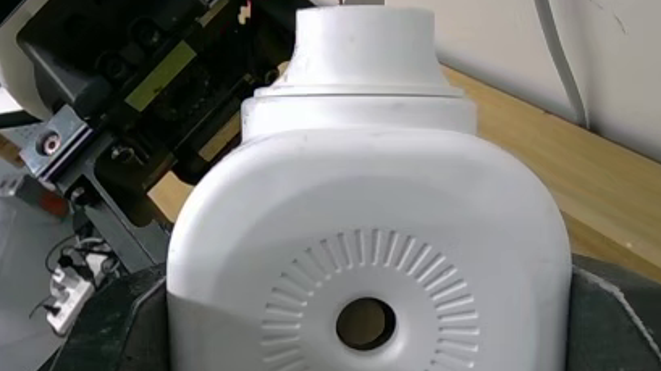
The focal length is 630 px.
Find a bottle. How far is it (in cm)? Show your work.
Pixel: (369, 266)
Endpoints: (170, 262), (569, 262)
Size in pixels = 569 − 170 = 399 px
Actual size ≈ 5.5 cm
Distance from the camera = focal length × actual size / size in pixels = 630 × 5.5 / 399 = 8.7 cm
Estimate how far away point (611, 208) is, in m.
0.35
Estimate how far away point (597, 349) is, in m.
0.08
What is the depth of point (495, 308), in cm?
8.6
